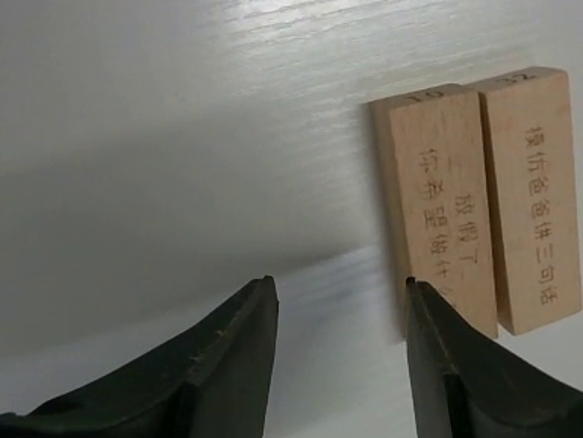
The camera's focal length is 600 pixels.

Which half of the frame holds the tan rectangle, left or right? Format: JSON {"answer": "right"}
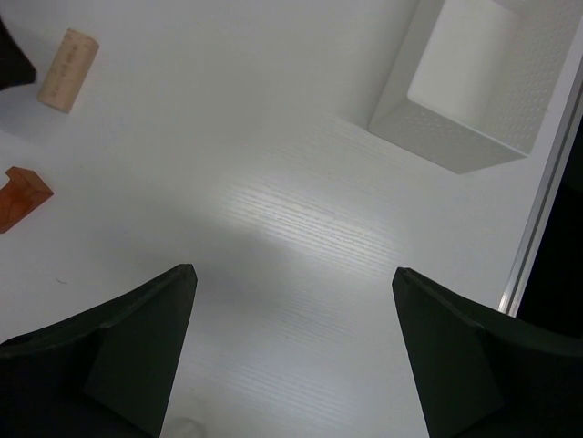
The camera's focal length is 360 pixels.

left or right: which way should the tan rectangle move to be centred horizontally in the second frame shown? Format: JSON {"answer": "right"}
